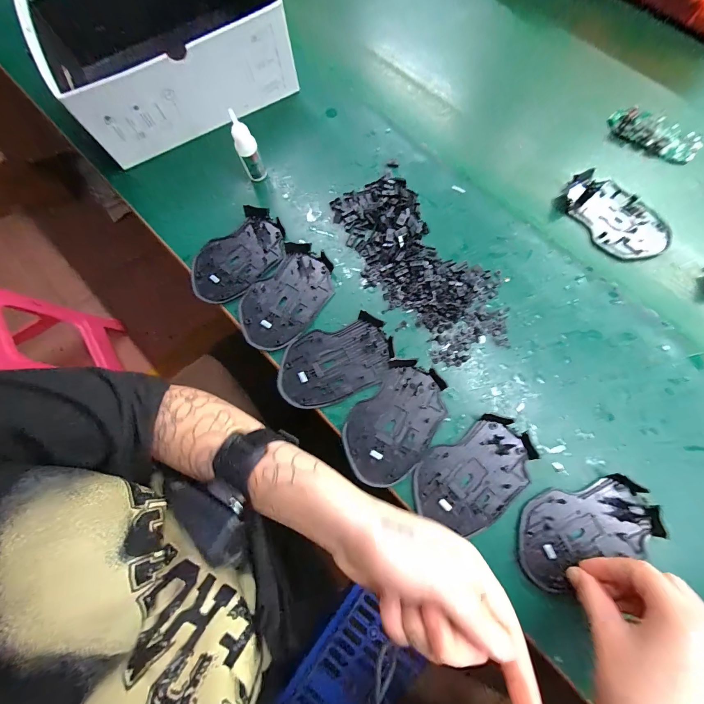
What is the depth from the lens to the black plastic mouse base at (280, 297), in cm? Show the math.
Opposite edges: (324, 253), (249, 343)
Physical size parallel to the image plane ≈ 12.1 cm
Size in pixels = √((324 - 249)² + (343 - 253)²) = 117 px
Focal length ≈ 320 px
Depth = focal length × physical size / size in pixels = 320 × 12.1 / 117 = 33.1 cm
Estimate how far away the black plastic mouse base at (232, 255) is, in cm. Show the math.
Opposite edges: (196, 296), (278, 218)
Physical size parallel to the image plane ≈ 12.1 cm
Size in pixels = √((278 - 196)² + (296 - 218)²) = 113 px
Depth = focal length × physical size / size in pixels = 320 × 12.1 / 113 = 34.3 cm
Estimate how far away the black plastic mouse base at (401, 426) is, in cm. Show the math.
Opposite edges: (441, 378), (352, 471)
Physical size parallel to the image plane ≈ 11.9 cm
Size in pixels = √((441 - 352)² + (471 - 378)²) = 129 px
Depth = focal length × physical size / size in pixels = 320 × 11.9 / 129 = 29.5 cm
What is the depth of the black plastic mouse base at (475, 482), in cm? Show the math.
Opposite edges: (512, 420), (424, 517)
Physical size parallel to the image plane ≈ 11.4 cm
Size in pixels = √((512 - 424)² + (517 - 420)²) = 131 px
Depth = focal length × physical size / size in pixels = 320 × 11.4 / 131 = 27.8 cm
